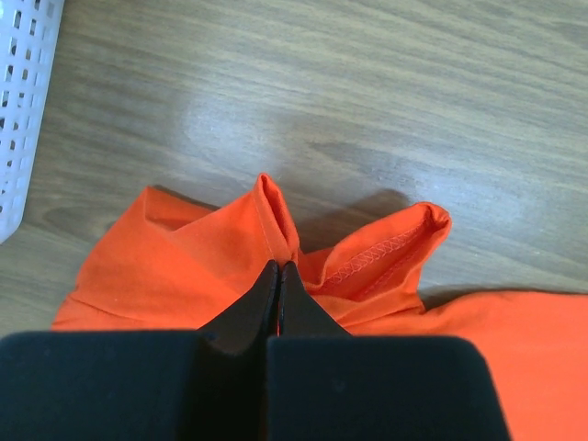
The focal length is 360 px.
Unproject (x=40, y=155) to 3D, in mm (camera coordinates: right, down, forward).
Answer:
(-143, -39, 199)

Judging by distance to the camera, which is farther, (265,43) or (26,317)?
(26,317)

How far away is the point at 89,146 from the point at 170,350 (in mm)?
203

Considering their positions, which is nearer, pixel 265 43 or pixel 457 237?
pixel 265 43

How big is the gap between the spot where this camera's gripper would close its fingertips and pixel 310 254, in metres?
0.06

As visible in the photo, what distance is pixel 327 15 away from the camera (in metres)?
0.18

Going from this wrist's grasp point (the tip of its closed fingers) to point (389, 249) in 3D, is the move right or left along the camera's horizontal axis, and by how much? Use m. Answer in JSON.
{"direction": "right", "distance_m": 0.057}

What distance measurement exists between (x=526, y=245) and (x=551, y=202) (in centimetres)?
2.8

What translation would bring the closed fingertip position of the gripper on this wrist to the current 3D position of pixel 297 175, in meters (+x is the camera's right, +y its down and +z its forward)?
(0.007, -0.046, 0.053)

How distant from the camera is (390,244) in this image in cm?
19.6

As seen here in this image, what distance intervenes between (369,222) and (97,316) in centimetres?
16.8

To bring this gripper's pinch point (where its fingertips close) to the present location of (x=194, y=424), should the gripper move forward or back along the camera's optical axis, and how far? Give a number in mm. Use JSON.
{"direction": "back", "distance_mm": 111}

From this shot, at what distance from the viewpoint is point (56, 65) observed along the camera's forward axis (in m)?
0.19

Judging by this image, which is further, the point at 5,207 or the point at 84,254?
the point at 84,254

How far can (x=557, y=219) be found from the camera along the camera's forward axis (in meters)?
0.21

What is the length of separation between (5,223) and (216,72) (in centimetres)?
13.6

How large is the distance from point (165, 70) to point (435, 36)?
14.3 centimetres

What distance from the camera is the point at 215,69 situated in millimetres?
190

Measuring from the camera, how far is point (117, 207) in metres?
0.20

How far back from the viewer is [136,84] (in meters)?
0.19

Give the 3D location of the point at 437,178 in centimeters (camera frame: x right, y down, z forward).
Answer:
(8.0, -2.6, 20.2)

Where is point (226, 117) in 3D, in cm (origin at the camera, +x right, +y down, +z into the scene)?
(-3.8, -5.9, 19.5)

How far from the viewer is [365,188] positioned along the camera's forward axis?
0.20 m

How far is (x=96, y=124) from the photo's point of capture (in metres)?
0.20

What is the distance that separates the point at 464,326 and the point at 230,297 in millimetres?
140
